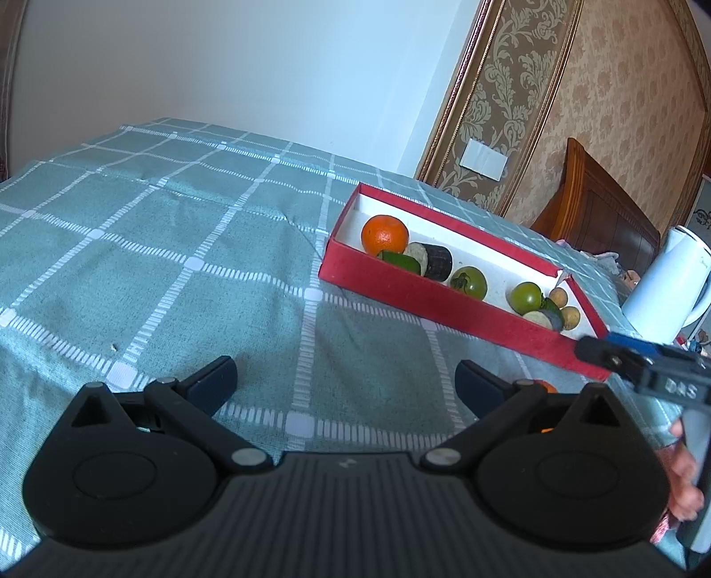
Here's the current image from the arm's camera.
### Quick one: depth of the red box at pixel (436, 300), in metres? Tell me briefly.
About 0.234 metres.

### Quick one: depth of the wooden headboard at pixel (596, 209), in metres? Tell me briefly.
Roughly 1.104 metres from the viewpoint.

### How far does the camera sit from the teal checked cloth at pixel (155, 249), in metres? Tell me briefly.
It's roughly 0.208 metres from the lens.

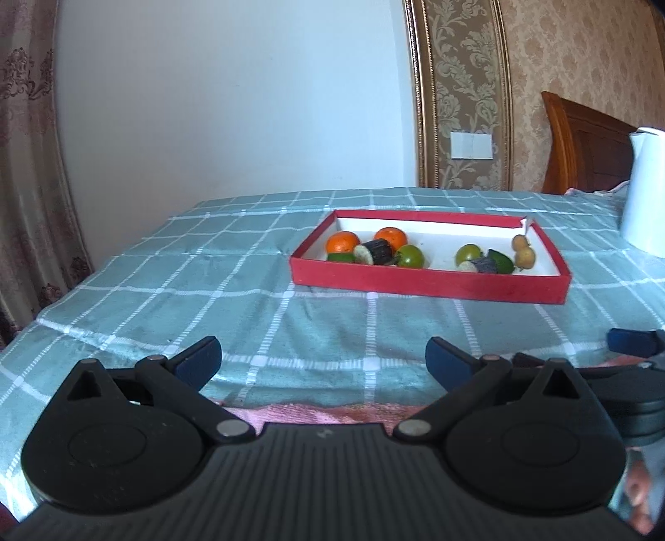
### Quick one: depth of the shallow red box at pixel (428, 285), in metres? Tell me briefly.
About 0.293 metres.

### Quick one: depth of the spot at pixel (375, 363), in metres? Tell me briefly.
Roughly 0.224 metres from the viewpoint.

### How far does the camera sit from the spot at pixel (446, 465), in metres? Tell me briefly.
It's roughly 0.047 metres from the lens.

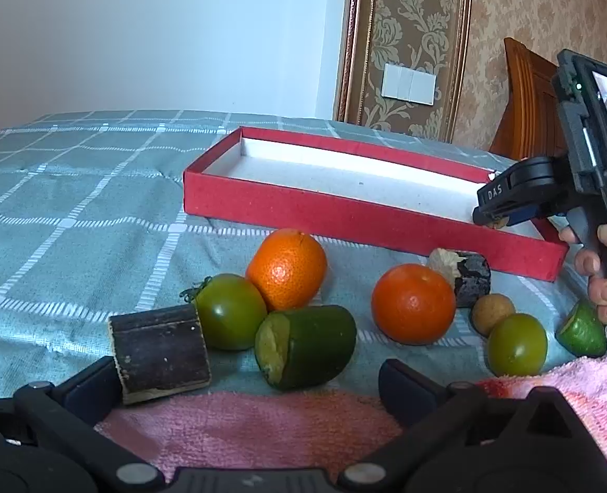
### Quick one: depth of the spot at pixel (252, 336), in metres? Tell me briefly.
About 0.159 metres.

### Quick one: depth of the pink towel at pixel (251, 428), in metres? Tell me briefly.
Roughly 0.115 metres from the viewpoint.

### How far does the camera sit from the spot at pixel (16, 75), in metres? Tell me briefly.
It's roughly 0.653 metres from the lens.

